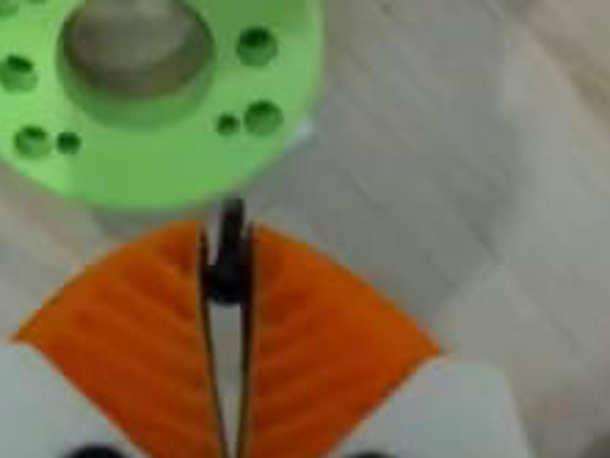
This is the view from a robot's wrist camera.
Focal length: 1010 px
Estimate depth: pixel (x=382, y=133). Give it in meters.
Approximately 0.280 m
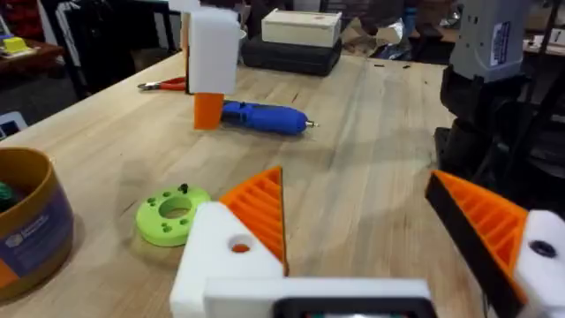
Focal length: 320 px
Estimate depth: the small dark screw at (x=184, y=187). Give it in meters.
Approximately 0.398 m
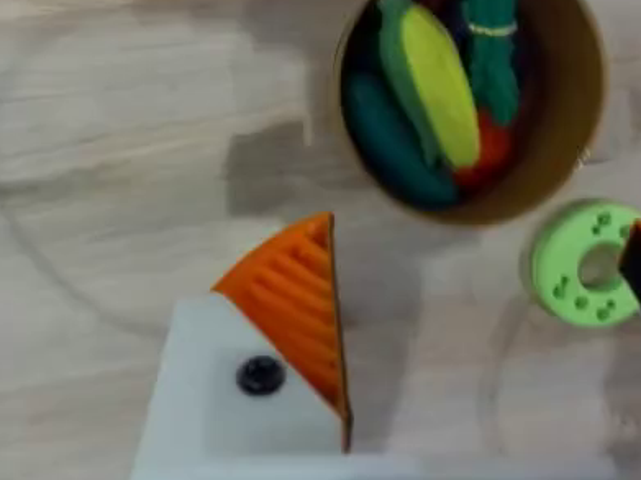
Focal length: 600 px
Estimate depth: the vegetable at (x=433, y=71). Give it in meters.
Approximately 0.298 m
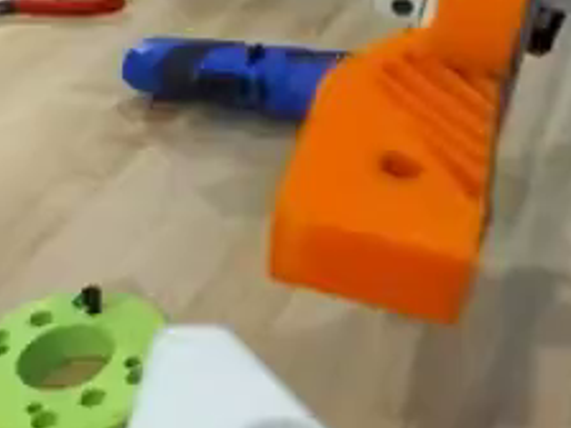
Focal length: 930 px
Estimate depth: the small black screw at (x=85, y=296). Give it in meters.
Approximately 0.410 m
